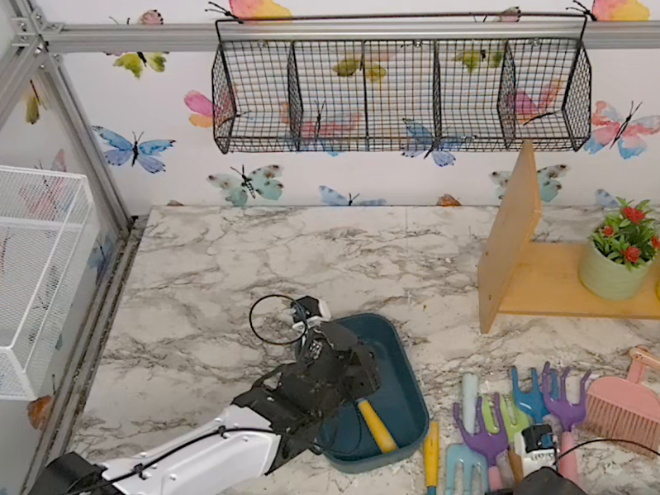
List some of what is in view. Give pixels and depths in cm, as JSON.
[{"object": "teal shovel yellow handle", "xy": [386, 443], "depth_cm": 91.1}, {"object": "potted red flower plant", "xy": [622, 249], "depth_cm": 92.1}, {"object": "wooden shelf", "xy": [519, 276], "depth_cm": 104.7}, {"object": "teal plastic storage box", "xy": [401, 402], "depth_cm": 96.6}]
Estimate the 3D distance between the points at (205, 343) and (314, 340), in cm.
45.0
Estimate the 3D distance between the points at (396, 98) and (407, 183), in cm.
21.6
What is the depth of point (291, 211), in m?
1.246
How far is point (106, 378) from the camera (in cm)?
101.4
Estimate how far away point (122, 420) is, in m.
0.966
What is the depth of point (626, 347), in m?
1.041
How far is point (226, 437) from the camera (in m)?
0.573
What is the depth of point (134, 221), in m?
1.259
